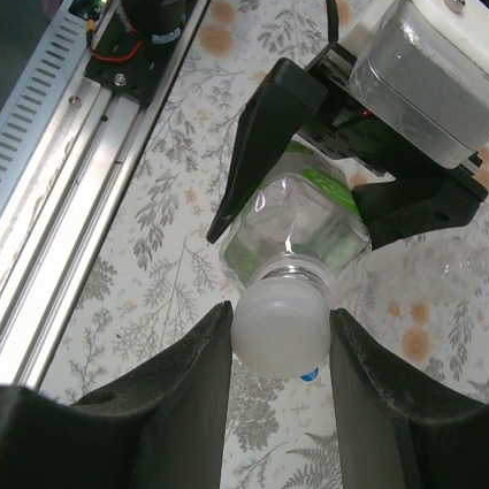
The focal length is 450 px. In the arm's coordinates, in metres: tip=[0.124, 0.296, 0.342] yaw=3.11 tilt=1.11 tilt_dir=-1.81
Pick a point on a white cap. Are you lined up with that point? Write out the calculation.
White cap: pixel (279, 321)
Spot straight below the gripper: (281, 317)
Gap right in the image ≈ -0.005 m
Gap up in the image ≈ -0.002 m
Image right, in the arm's axes = (cos(yaw), sin(yaw)) = (cos(3.11), sin(3.11)) = (-1.000, 0.032)
Image up, in the arm's axes = (-sin(yaw), cos(yaw)) = (-0.032, -1.000)
Move = gap right * image right + gap up * image up = -0.005 * (-1.000, 0.032) + (-0.002) * (-0.032, -1.000) = (0.005, 0.002) m
New position = tip + move = (0.124, 0.296) + (0.005, 0.002) = (0.129, 0.298) m
Length of the move = sqrt(0.005^2 + 0.002^2) = 0.005 m
Lined up (within 0.02 m)? 0.005 < 0.02, so yes
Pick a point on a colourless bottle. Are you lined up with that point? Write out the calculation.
Colourless bottle: pixel (455, 262)
Spot straight below the gripper: (281, 317)
Gap right in the image ≈ 0.256 m
Gap up in the image ≈ 0.073 m
Image right, in the arm's axes = (cos(yaw), sin(yaw)) = (cos(3.11), sin(3.11)) = (-1.000, 0.032)
Image up, in the arm's axes = (-sin(yaw), cos(yaw)) = (-0.032, -1.000)
Move = gap right * image right + gap up * image up = 0.256 * (-1.000, 0.032) + 0.073 * (-0.032, -1.000) = (-0.258, -0.065) m
New position = tip + move = (0.124, 0.296) + (-0.258, -0.065) = (-0.134, 0.231) m
Length of the move = sqrt((-0.258)^2 + (-0.065)^2) = 0.266 m
Lined up (within 0.02 m)? 0.266 >= 0.02, so no
